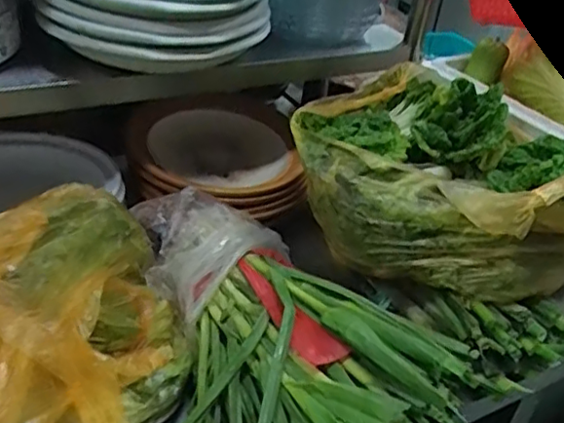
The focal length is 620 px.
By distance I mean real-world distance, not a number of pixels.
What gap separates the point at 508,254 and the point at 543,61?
432 millimetres

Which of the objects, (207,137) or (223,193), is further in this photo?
(207,137)

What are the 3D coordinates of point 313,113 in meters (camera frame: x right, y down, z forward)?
(0.048, -0.152, 0.962)

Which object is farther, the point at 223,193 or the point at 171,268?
the point at 223,193

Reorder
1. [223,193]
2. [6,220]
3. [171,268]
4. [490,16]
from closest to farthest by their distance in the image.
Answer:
[6,220] < [171,268] < [223,193] < [490,16]

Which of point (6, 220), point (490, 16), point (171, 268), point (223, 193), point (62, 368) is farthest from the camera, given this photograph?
point (490, 16)

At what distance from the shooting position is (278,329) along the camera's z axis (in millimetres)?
735

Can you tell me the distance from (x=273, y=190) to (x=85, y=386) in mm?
510

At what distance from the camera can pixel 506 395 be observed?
0.851 m

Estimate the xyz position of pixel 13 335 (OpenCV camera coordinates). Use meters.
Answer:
(-0.265, 0.123, 0.608)

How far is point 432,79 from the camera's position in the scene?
38.03 inches

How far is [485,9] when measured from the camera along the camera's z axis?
43.88 inches

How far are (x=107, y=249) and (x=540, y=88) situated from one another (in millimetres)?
783

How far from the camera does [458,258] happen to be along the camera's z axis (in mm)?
845

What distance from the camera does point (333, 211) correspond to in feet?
2.929

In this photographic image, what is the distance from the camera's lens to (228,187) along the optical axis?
1.044 m

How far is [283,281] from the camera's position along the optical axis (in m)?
0.798

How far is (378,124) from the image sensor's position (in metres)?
0.926

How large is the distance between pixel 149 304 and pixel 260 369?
0.173 m

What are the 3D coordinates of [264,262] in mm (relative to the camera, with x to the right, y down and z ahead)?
(-24, 69, 833)

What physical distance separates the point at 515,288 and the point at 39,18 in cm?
75.3

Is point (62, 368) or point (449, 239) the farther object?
point (449, 239)

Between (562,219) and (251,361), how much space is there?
1.457 ft
